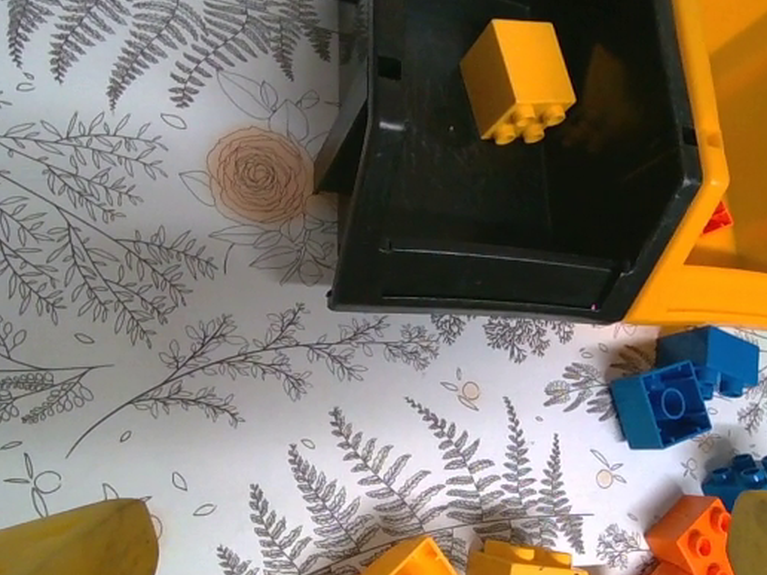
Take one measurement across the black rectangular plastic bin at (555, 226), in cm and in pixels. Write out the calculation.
Actual size ~ 12.9 cm
Edge pixels: (329, 137), (694, 137)
Size in the image = 694 - 329 = 365 px
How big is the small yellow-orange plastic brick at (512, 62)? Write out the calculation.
Actual size ~ 5.3 cm
Edge pixels: (500, 19), (534, 141)
Size in the image = sqrt((534 - 500)**2 + (141 - 19)**2) = 127 px
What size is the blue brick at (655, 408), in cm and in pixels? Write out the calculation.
Actual size ~ 3.7 cm
Edge pixels: (621, 419), (700, 395)
Size in the image = sqrt((700 - 621)**2 + (419 - 395)**2) = 83 px
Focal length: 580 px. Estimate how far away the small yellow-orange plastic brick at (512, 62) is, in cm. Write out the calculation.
Depth = focal length * actual size / size in the image = 580 * 5.3 / 127 = 24.2 cm
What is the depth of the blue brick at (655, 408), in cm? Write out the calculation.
Depth = focal length * actual size / size in the image = 580 * 3.7 / 83 = 25.9 cm
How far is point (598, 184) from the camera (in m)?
0.237
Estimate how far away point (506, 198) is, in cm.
25.9
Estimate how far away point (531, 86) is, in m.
0.239
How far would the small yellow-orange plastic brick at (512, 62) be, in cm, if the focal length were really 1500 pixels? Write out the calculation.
Depth = focal length * actual size / size in the image = 1500 * 5.3 / 127 = 62.6 cm
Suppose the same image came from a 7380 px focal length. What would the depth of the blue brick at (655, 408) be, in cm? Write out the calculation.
Depth = focal length * actual size / size in the image = 7380 * 3.7 / 83 = 329.0 cm
